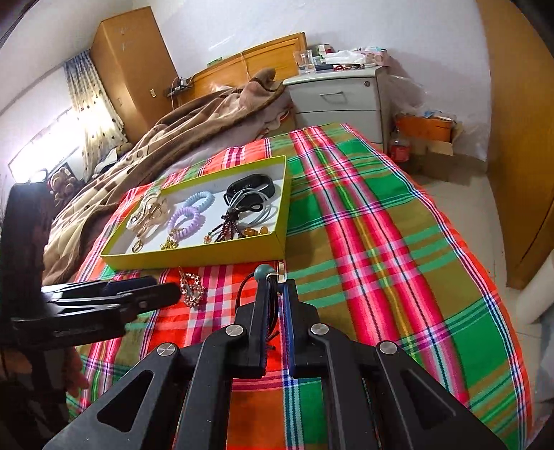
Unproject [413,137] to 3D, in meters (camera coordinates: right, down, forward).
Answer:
(0.656, -0.425, 0.849)

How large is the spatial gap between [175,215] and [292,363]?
275 millimetres

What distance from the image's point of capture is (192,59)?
1.500 metres

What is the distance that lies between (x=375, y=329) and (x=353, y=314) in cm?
2.0

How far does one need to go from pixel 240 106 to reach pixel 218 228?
33.71 inches

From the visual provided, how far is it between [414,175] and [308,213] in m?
1.061

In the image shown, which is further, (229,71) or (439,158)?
(229,71)

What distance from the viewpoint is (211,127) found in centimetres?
72.4

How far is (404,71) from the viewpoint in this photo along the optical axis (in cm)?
81.1

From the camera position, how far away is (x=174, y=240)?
268 mm

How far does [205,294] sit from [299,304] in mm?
128

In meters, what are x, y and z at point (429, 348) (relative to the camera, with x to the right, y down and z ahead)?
(0.101, 0.080, 0.102)

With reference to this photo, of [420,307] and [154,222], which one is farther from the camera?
[154,222]

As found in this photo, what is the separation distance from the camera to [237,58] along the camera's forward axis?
121.3cm

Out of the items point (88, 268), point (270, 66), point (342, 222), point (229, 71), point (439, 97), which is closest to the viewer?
point (342, 222)

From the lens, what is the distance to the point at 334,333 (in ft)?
0.247

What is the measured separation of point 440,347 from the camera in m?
0.098

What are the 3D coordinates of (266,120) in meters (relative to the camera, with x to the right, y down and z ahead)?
(-0.044, -0.441, 0.857)

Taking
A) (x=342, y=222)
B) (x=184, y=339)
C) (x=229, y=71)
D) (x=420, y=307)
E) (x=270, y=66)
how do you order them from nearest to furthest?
1. (x=420, y=307)
2. (x=184, y=339)
3. (x=342, y=222)
4. (x=270, y=66)
5. (x=229, y=71)

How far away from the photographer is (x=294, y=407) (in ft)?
0.332

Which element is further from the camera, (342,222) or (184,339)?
(342,222)

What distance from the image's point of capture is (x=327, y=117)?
2.763ft

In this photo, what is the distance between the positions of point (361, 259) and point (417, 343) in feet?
0.280
